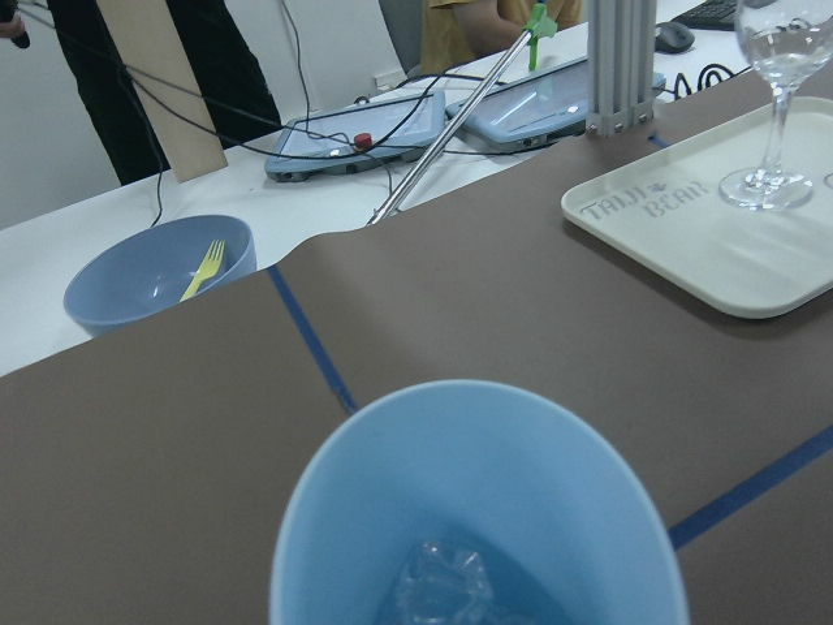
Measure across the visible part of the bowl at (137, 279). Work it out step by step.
True size ≈ 21.8 cm
Edges: (66, 307), (250, 229)
Apparent size = √((250 - 66)² + (307 - 229)²) = 200 px
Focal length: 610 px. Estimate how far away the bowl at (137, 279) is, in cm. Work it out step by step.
Depth = focal length · true size / apparent size = 610 · 21.8 / 200 = 66.5 cm
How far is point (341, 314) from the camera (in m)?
0.534
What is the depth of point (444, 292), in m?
0.532
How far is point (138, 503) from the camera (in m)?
0.401
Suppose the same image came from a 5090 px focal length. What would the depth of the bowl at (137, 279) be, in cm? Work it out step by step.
Depth = focal length · true size / apparent size = 5090 · 21.8 / 200 = 554.8 cm
